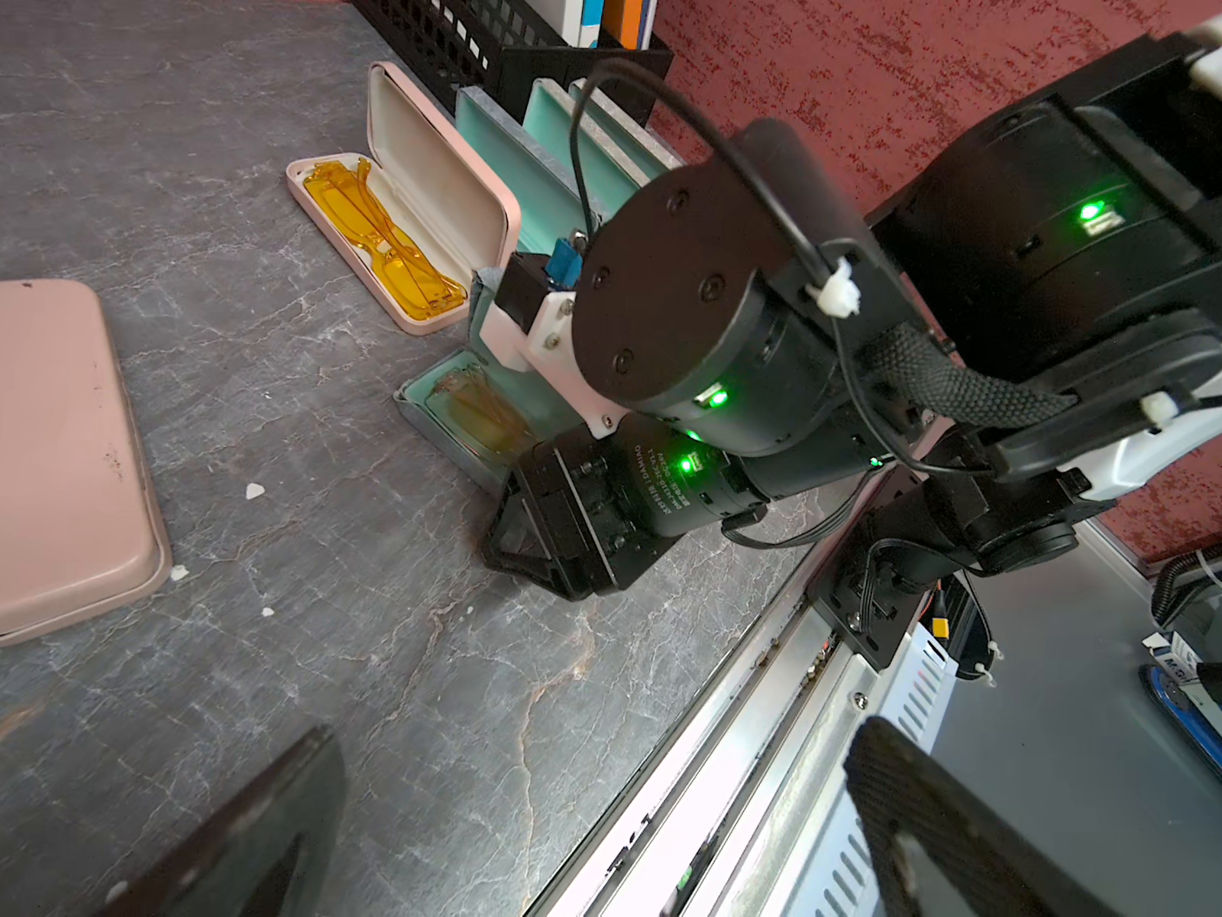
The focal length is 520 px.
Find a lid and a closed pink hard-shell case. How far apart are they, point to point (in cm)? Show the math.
Lid: at (483, 316), depth ≈ 25.8 cm
Closed pink hard-shell case: at (23, 452), depth ≈ 21.9 cm
Gap across the image ≈ 19.9 cm
Depth gap = 25.8 - 21.9 = 3.9 cm
Distance = sqrt(gap across the image^2 + depth gap^2) = sqrt(19.9^2 + 3.9^2) = 20.3 cm
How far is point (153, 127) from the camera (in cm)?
37.8
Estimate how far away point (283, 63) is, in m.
0.471
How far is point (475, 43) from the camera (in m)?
0.473
